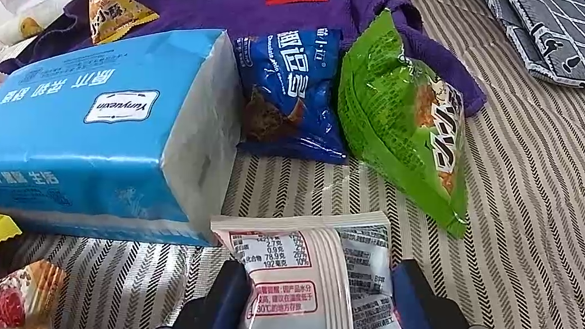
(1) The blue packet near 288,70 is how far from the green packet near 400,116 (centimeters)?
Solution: 5.4
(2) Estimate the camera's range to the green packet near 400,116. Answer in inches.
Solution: 5.0
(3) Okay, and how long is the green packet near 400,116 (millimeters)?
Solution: 77
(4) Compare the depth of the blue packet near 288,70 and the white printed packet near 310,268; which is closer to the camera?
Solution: white printed packet
